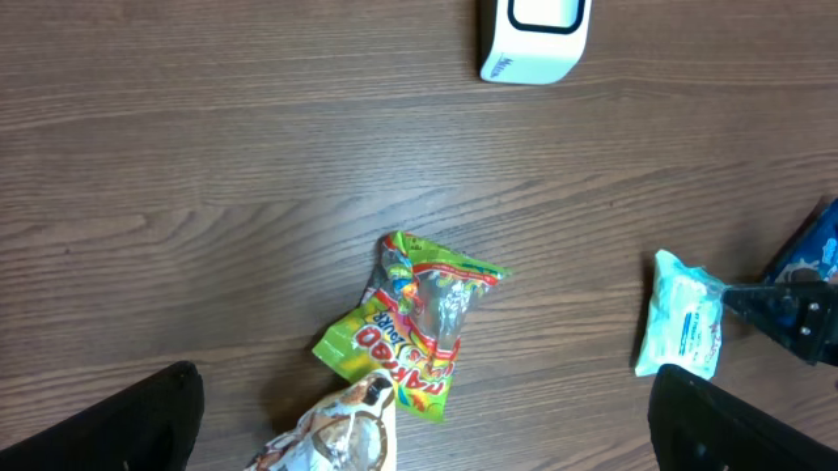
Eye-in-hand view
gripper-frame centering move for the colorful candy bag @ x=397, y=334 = left by 2 centimeters, down by 17 centimeters
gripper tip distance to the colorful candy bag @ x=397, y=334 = 28 centimeters
